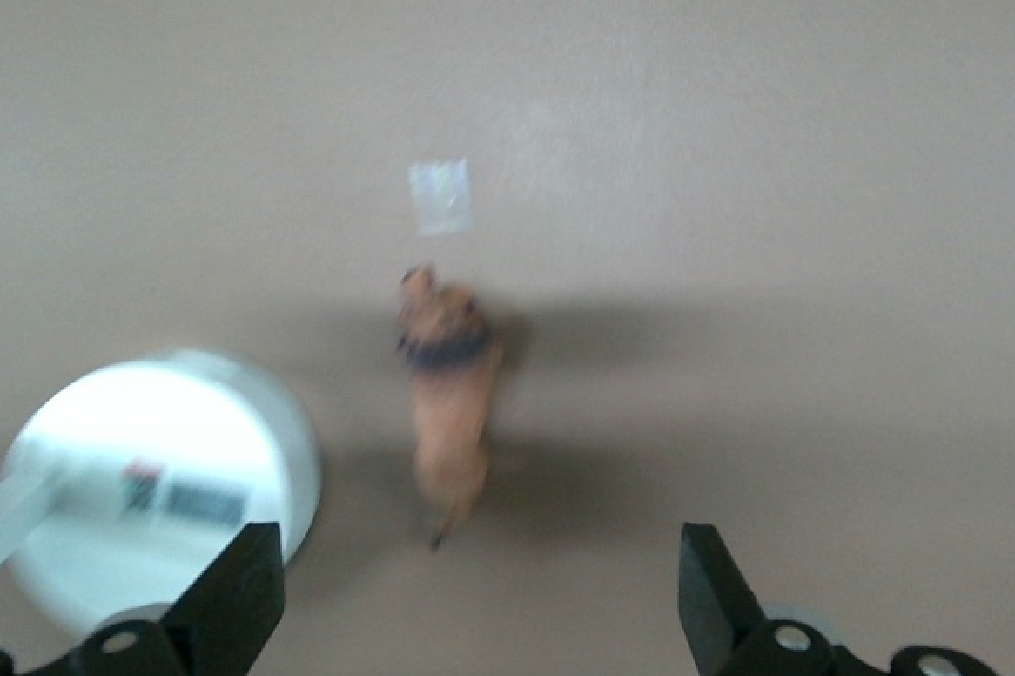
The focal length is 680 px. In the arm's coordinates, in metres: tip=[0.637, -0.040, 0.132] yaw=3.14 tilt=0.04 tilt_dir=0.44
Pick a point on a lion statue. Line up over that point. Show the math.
Lion statue: at (446, 391)
Going straight down, the gripper lands at: (514, 392)
Error right in the picture ~ -0.020 m
Error up in the picture ~ 0.016 m
Picture right, in the arm's axes = (cos(yaw), sin(yaw)) = (cos(3.14), sin(3.14)) = (-1.000, 0.002)
Picture up, in the arm's axes = (-sin(yaw), cos(yaw)) = (-0.002, -1.000)
Move = error right * picture right + error up * picture up = -0.020 * (-1.000, 0.002) + 0.016 * (-0.002, -1.000) = (0.020, -0.016) m
Target = tip + move = (0.637, -0.040) + (0.020, -0.016) = (0.657, -0.056) m
Distance to move = sqrt(0.020**2 + (-0.016)**2) = 0.026 m
Lined up before moving (within 0.02 m)? 0.026 >= 0.02, so no
